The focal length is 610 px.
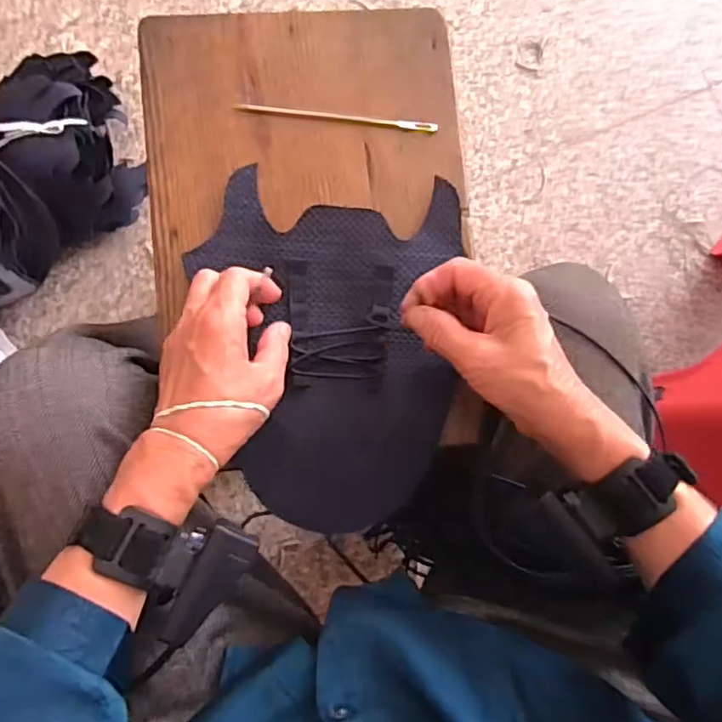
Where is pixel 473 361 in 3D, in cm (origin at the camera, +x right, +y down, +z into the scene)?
(6.6, 0.1, 35.7)

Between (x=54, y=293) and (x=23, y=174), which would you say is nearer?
(x=23, y=174)

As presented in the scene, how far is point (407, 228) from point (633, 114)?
654 millimetres

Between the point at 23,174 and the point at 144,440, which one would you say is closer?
the point at 144,440

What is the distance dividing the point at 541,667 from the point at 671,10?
0.99m

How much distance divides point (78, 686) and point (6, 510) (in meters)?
0.13

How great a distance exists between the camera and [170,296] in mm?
440

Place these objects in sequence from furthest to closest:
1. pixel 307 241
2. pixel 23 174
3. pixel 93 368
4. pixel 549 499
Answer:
pixel 23 174 > pixel 307 241 > pixel 93 368 > pixel 549 499

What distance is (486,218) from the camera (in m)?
0.90

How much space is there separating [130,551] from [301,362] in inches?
6.65

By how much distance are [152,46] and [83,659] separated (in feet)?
1.33

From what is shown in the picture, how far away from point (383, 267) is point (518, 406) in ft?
0.49

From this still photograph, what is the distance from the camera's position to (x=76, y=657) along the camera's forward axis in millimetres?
294

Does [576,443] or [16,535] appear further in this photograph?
[16,535]

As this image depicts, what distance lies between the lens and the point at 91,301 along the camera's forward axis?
849mm

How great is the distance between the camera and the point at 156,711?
0.39 metres

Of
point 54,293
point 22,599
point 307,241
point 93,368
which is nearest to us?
point 22,599

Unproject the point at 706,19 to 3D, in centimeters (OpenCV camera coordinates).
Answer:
(53.1, -52.5, 94.1)

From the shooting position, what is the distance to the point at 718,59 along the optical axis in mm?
935

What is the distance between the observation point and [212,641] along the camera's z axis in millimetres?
412

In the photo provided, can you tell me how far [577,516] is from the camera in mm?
354

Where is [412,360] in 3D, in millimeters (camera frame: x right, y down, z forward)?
(36, 0, 428)

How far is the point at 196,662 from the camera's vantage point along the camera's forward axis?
1.311 feet
